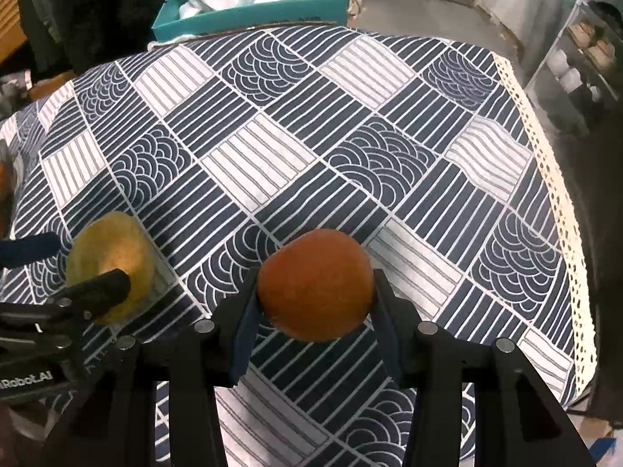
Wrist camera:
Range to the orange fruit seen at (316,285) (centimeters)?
9.3
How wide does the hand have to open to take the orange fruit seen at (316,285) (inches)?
1.8
